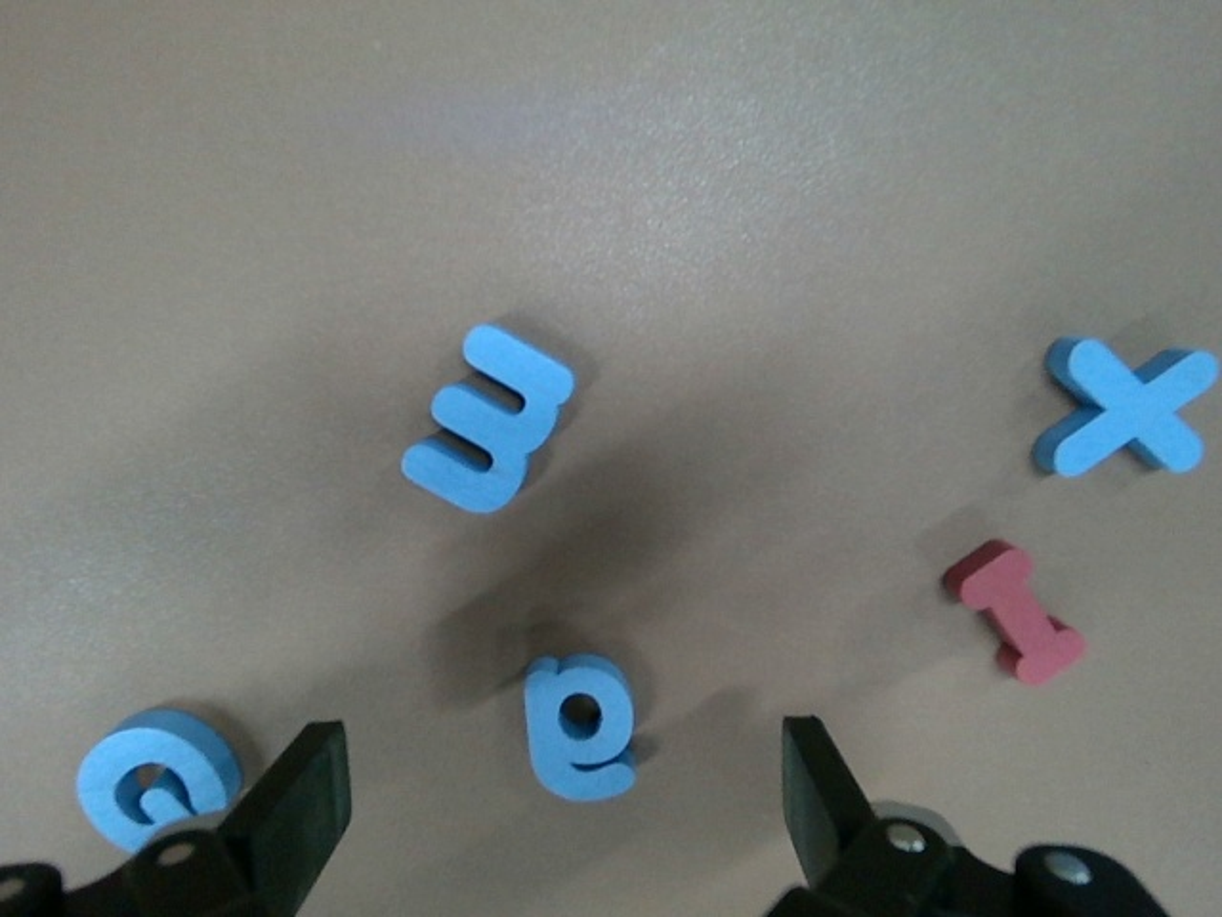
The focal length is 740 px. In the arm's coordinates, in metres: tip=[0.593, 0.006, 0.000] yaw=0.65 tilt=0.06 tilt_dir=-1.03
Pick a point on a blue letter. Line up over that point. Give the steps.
Blue letter: at (579, 725)
Where the gripper would land: (566, 728)
Gap right in the image ≈ 0.003 m
Gap up in the image ≈ -0.003 m
Image right, in the arm's axes = (cos(yaw), sin(yaw)) = (cos(0.65), sin(0.65)) = (0.796, 0.605)
Image up, in the arm's axes = (-sin(yaw), cos(yaw)) = (-0.605, 0.796)
Move = gap right × image right + gap up × image up = 0.003 × (0.796, 0.605) + (-0.003) × (-0.605, 0.796) = (0.004, -0.001) m
New position = tip + move = (0.593, 0.006) + (0.004, -0.001) = (0.597, 0.005) m
Distance to move = √(0.004² + (-0.001)²) = 0.004 m
Lined up before moving (within 0.02 m)? 0.004 < 0.02, so yes
